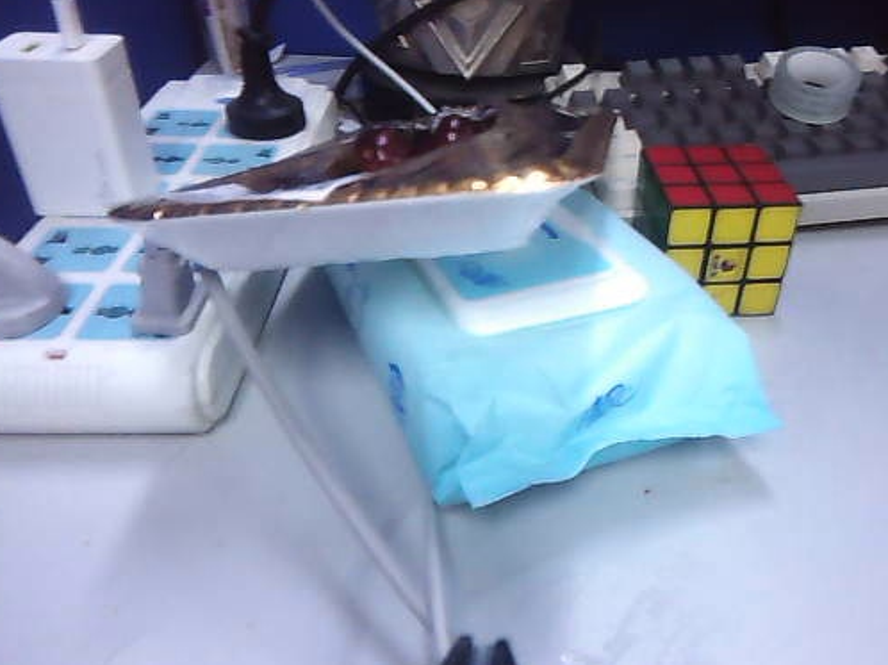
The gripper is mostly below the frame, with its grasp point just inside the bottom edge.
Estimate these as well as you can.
end effector advance needed to reach the pale blue soft packet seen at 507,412 (inches) = 5.1
the puzzle cube L/R of the fingertips = right
remaining fingertip advance to the puzzle cube (inches) = 9.5
the power strip seen at 84,373 camera distance (inches) = 10.7
